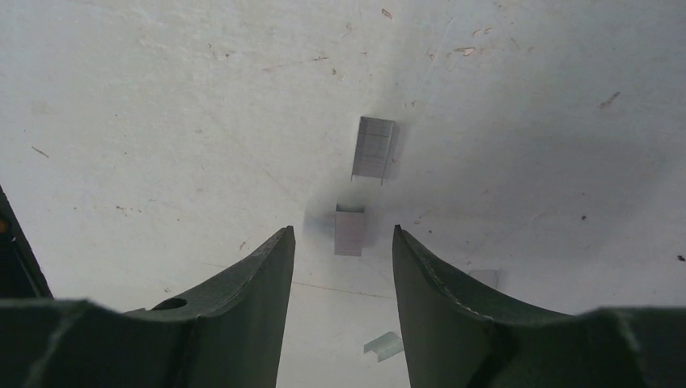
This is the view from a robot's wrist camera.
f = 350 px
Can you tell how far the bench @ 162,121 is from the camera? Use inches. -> 5.4
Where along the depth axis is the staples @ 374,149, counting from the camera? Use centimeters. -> 13.8
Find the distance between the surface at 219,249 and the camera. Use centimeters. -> 17.7
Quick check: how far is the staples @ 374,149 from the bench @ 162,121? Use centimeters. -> 8.5
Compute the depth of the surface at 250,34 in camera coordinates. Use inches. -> 4.6
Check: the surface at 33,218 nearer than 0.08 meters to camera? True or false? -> false
